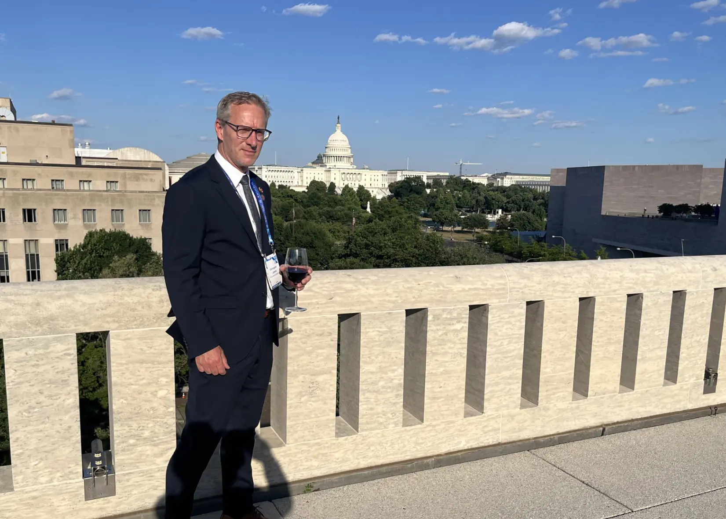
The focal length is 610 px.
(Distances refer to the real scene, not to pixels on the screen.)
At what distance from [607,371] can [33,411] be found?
3276mm

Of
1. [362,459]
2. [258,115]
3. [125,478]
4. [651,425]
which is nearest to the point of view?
[258,115]

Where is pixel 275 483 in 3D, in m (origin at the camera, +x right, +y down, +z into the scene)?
(-0.44, 1.13, 3.08)

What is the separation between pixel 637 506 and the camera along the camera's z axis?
3.01 meters

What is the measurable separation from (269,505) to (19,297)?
58.9 inches

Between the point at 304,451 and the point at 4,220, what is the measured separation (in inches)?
2080

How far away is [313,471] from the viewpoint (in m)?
3.17

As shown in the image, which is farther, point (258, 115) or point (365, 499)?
point (365, 499)

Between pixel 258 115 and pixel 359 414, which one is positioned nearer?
pixel 258 115

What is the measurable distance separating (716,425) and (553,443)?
1288 mm

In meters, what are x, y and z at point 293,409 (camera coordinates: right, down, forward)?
(-0.35, 0.75, 3.07)

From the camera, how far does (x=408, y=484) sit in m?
3.22

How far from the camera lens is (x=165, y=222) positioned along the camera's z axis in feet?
7.11

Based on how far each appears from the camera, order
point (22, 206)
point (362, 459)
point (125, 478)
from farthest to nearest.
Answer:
point (22, 206) > point (362, 459) > point (125, 478)

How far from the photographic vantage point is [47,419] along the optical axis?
8.32 feet

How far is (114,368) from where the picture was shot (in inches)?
104

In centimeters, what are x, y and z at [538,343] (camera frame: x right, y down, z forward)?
(106, 51, 368)

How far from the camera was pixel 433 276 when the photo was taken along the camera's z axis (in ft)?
10.9

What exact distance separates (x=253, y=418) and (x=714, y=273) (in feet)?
11.0

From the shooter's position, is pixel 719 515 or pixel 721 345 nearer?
pixel 719 515

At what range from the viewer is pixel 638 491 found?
3.17 metres

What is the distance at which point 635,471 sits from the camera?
134 inches

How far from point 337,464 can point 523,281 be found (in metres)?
1.47
